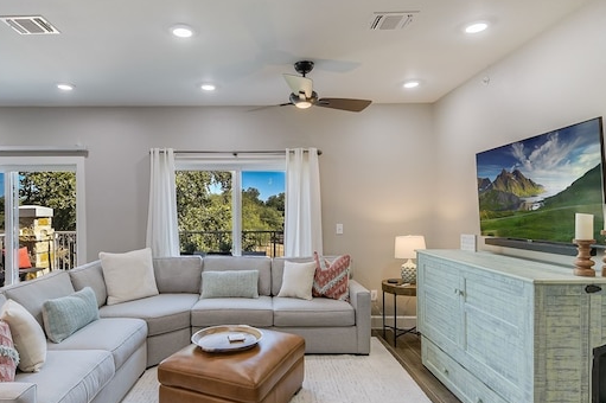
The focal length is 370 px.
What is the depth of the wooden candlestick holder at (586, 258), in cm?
202.1
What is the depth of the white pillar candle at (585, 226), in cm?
202.1
